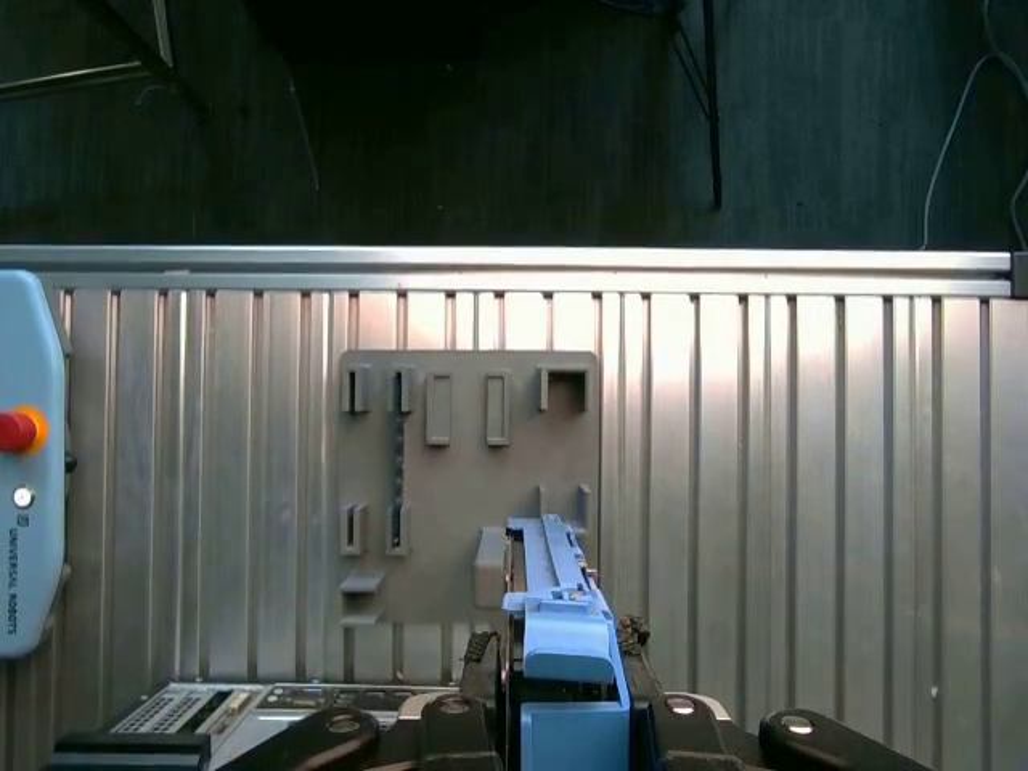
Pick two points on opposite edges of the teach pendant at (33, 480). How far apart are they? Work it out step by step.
Actual size ≈ 28.5 cm
Edges: (33, 275), (33, 651)
Apparent size = 651 − 275 = 376 px
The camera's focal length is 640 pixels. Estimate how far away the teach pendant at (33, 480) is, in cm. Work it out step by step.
Depth = focal length × actual size ÷ apparent size = 640 × 28.5 ÷ 376 = 48.5 cm
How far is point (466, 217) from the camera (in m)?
1.341
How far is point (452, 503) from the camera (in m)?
0.503
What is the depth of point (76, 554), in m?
0.517
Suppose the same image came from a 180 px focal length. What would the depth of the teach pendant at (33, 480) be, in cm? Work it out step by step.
Depth = focal length × actual size ÷ apparent size = 180 × 28.5 ÷ 376 = 13.6 cm
